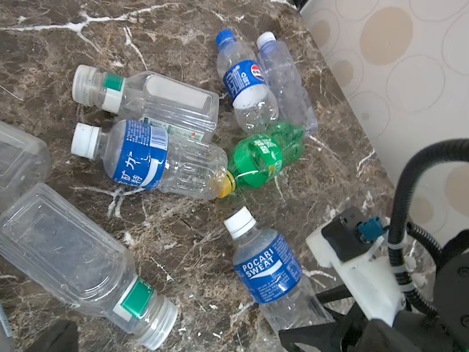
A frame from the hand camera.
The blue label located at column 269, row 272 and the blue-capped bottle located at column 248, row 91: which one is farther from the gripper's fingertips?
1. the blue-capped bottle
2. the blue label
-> 1.
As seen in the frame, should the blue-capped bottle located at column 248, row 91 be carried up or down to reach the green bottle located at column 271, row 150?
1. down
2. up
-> 1.
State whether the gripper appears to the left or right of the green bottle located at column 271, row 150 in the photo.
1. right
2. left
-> 2.
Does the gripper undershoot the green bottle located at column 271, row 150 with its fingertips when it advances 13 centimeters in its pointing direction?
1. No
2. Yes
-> 2.
